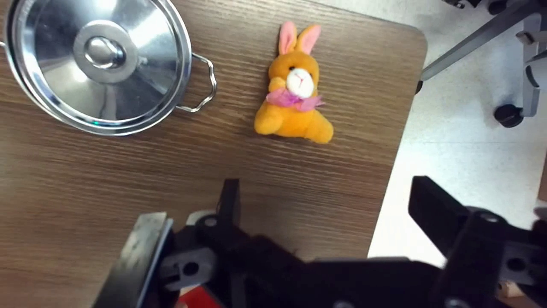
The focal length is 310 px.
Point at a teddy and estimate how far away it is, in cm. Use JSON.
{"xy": [295, 113], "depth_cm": 22.2}
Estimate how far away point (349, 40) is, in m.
0.235
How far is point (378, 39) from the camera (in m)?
0.237
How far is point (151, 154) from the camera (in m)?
0.236
